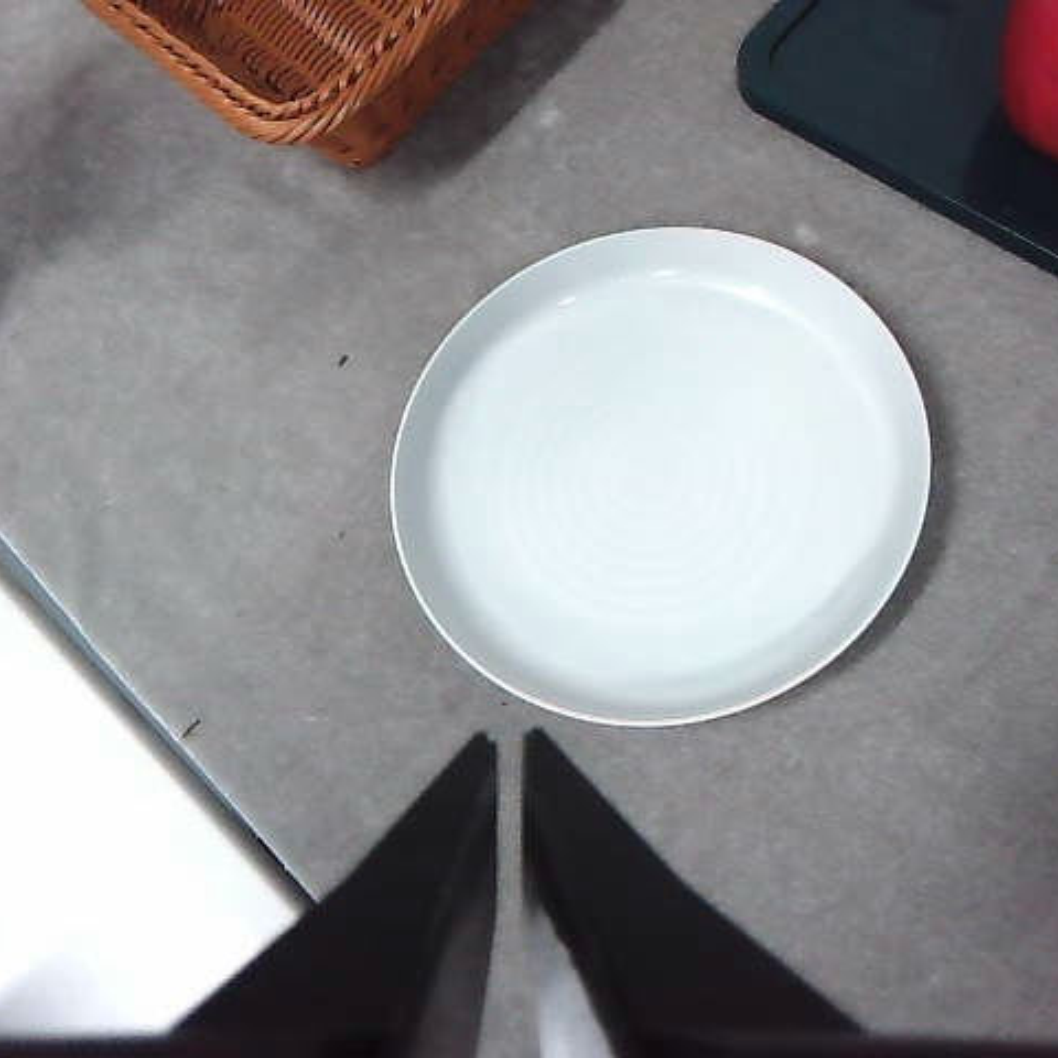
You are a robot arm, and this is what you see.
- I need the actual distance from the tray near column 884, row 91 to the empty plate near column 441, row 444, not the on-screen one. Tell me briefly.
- ~0.22 m
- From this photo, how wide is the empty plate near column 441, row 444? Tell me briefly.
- Somewhere near 0.19 m.
